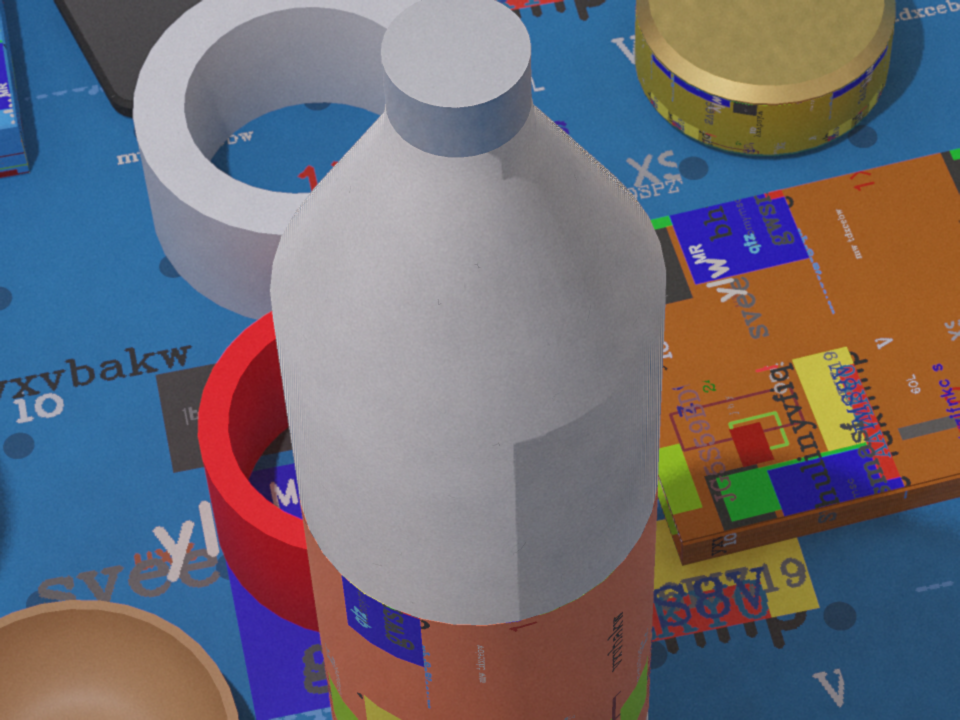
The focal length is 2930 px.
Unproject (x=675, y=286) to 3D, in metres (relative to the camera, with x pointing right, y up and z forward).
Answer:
(0.061, 0.023, 0.918)

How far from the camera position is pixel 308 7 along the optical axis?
0.941 m

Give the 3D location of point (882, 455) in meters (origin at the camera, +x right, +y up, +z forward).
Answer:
(0.121, -0.029, 0.880)

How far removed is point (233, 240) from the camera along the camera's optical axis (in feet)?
2.947

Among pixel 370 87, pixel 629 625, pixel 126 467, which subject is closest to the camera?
pixel 629 625

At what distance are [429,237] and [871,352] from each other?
12.87 inches

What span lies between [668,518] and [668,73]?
15.4 cm

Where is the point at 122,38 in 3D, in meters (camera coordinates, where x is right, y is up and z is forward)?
(-0.121, 0.109, 0.988)

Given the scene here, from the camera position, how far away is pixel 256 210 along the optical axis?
0.895 m

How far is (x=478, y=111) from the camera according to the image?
57.8 centimetres

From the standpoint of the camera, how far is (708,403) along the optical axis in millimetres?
892

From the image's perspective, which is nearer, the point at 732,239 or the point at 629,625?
the point at 629,625

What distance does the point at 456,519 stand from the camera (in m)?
0.650

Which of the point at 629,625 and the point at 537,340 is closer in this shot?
the point at 537,340

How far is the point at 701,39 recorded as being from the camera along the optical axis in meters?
0.946

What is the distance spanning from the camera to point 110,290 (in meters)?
0.939

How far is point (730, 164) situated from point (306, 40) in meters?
0.145

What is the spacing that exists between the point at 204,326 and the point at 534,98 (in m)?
0.140

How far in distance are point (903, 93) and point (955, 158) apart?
42mm

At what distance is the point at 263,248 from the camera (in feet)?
2.942

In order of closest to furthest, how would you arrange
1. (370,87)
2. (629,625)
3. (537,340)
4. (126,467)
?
(537,340)
(629,625)
(126,467)
(370,87)

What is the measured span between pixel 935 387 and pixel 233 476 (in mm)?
218

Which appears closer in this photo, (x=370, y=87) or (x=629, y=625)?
(x=629, y=625)
